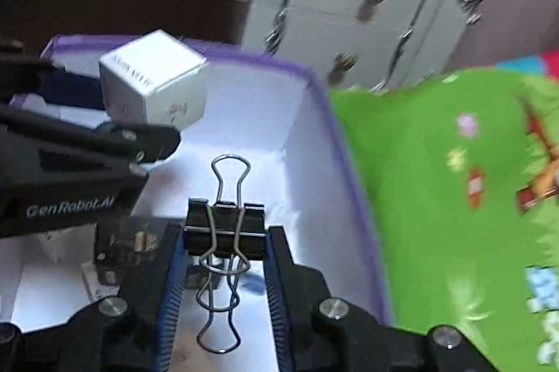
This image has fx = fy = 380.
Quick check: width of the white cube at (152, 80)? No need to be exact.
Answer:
Just about 5 centimetres.
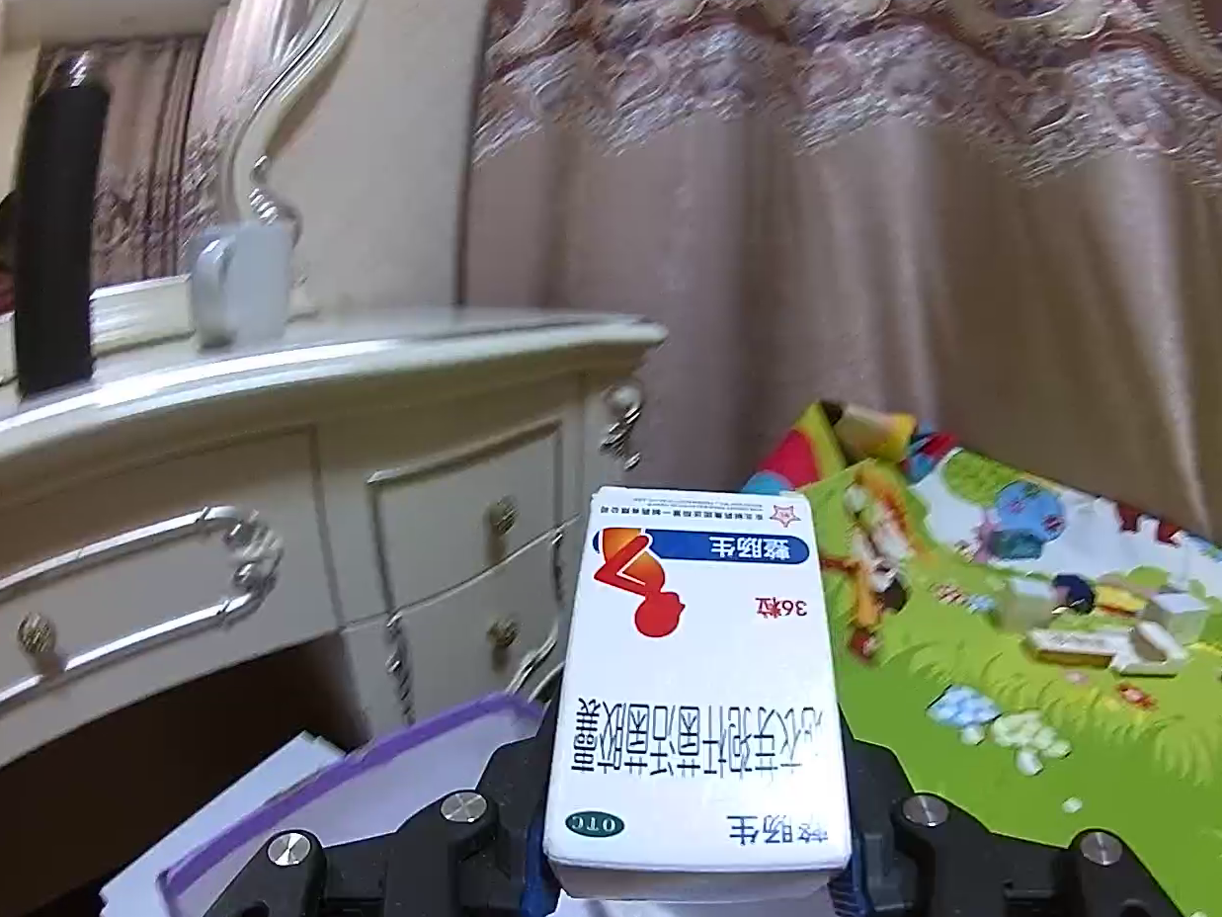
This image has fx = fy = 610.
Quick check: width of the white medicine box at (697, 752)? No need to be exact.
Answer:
Just about 4 centimetres.
